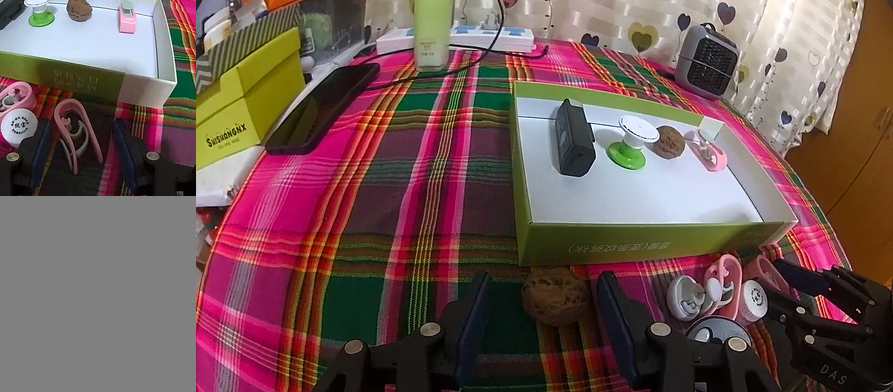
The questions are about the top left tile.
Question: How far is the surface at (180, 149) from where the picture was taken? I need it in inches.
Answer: Roughly 4.8 inches from the viewpoint.

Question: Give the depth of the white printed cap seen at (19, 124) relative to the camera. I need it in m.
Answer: Its depth is about 0.108 metres.

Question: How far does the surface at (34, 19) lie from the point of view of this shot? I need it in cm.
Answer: Depth: 19.0 centimetres.

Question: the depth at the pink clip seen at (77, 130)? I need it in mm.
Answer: It's 124 millimetres away.

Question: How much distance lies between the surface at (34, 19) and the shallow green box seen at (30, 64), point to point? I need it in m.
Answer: They're about 0.101 metres apart.

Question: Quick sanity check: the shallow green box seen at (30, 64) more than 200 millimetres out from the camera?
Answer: no

